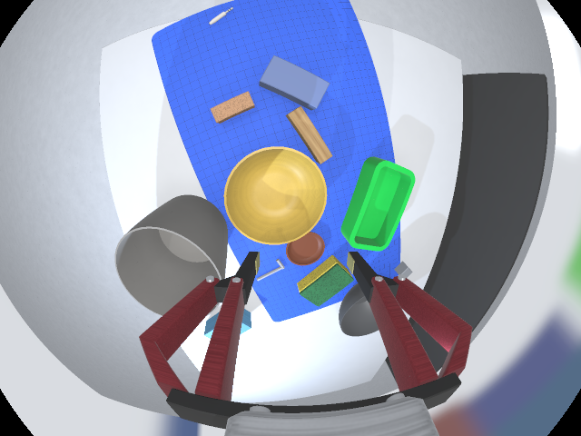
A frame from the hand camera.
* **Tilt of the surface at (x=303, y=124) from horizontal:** 1°
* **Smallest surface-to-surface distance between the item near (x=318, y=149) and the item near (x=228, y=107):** 4.3cm
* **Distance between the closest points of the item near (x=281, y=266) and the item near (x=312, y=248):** 1.7cm
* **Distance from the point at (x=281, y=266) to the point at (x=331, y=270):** 8.5cm
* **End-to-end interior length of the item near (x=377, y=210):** 12.7cm
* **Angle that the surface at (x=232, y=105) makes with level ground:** 0°
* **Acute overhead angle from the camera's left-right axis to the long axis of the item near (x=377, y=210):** 75°
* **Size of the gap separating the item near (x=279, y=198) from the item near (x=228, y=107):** 5.4cm
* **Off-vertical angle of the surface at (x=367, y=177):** 1°
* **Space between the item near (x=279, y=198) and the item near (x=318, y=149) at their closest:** 1.2cm
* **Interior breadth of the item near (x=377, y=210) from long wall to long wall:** 6.6cm
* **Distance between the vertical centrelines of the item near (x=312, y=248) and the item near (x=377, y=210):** 13.9cm
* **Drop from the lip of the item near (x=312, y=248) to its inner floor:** 0.8cm
